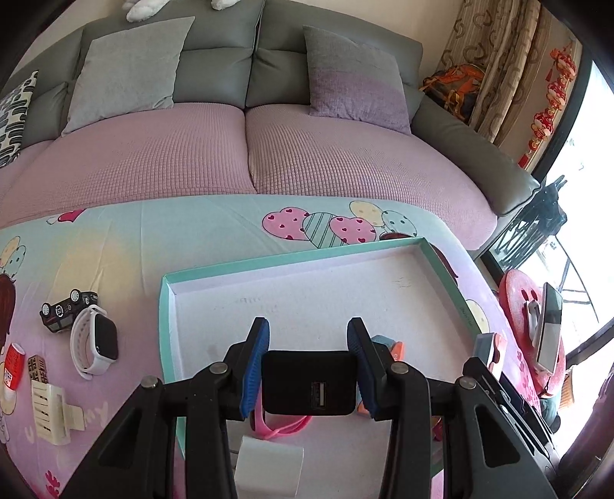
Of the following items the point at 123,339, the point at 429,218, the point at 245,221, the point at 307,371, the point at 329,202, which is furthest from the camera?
the point at 429,218

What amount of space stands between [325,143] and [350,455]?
1.733 ft

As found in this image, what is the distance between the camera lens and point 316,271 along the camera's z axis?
0.788ft

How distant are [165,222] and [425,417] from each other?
29.3 cm

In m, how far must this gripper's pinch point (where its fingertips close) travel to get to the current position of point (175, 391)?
0.080

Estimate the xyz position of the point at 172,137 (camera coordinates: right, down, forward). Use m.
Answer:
(-0.274, -0.260, 0.376)

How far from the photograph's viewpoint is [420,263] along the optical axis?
277 millimetres

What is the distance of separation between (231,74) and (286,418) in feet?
2.983

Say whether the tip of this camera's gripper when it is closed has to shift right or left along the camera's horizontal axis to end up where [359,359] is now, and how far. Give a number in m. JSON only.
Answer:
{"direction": "right", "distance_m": 0.023}

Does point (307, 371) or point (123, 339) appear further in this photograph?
point (123, 339)

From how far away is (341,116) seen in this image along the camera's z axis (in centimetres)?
62.4

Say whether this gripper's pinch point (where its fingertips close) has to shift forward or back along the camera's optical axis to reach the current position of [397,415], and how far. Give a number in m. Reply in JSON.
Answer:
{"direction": "back", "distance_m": 0.074}

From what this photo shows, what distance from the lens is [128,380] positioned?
13.6 cm

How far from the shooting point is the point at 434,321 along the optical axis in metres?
0.234

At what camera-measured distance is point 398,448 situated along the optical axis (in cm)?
4.3

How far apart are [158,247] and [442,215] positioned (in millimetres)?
577

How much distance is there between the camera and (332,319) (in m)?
0.212

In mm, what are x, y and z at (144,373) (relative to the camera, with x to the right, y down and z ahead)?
(-133, 90, 145)

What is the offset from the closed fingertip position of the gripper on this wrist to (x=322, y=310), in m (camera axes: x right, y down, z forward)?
(0.016, 0.008, 0.085)

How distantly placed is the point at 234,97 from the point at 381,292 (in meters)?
0.794

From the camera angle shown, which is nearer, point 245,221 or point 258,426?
point 258,426

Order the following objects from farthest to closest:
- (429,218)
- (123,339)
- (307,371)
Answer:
(429,218) → (123,339) → (307,371)

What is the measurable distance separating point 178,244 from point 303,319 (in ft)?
0.503

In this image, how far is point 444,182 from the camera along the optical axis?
1.749ft

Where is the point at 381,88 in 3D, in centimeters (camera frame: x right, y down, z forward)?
(25.9, -60.4, 61.1)

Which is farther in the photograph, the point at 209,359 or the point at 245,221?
the point at 245,221

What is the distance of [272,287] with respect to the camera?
0.718 feet
